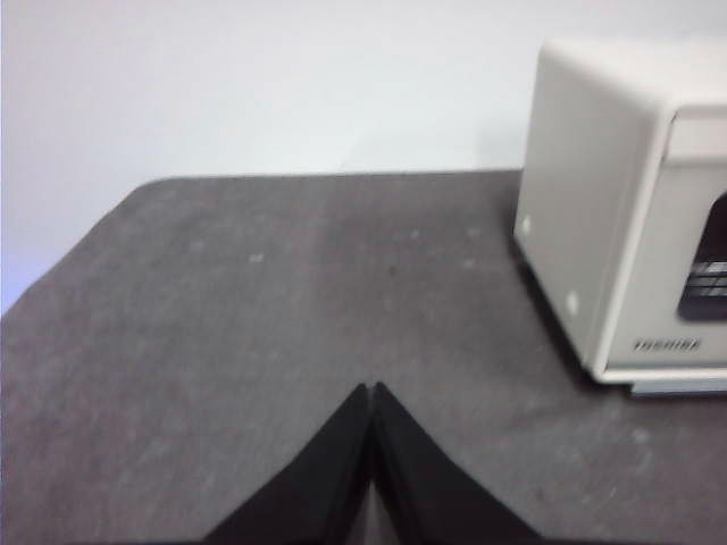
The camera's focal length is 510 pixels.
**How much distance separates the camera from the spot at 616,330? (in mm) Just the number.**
314

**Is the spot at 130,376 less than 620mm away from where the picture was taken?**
yes

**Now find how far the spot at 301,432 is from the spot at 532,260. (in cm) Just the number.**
24.3

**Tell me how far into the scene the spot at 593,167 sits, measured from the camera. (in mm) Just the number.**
314

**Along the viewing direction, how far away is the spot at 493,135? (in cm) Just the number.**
72.5

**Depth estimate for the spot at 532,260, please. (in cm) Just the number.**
44.6

